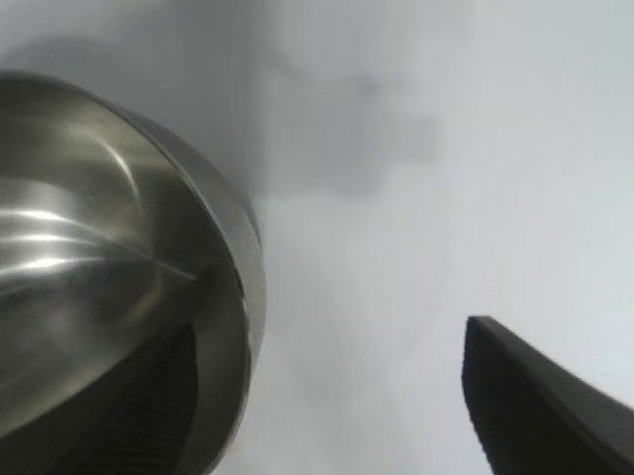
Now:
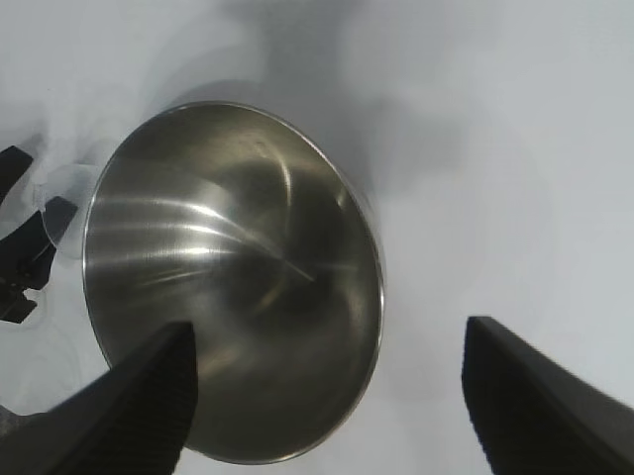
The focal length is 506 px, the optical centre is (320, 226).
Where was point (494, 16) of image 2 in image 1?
out of view
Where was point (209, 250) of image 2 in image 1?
[63, 260]
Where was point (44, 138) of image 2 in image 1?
out of view
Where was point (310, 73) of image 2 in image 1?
[159, 37]
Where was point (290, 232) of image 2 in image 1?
[159, 227]
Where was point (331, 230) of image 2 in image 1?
[205, 221]
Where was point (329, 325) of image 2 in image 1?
[213, 328]
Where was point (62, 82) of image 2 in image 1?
out of view
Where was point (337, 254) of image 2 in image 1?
[214, 249]
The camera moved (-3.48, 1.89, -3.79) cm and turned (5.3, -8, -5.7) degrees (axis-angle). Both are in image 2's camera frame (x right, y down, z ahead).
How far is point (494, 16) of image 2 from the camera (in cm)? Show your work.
Same point in image 1: out of view, so can't triangulate
Estimated depth ≈ 31.7 cm
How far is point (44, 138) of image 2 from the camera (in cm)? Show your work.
Same point in image 1: out of view, so can't triangulate
Estimated depth ≈ 46.1 cm
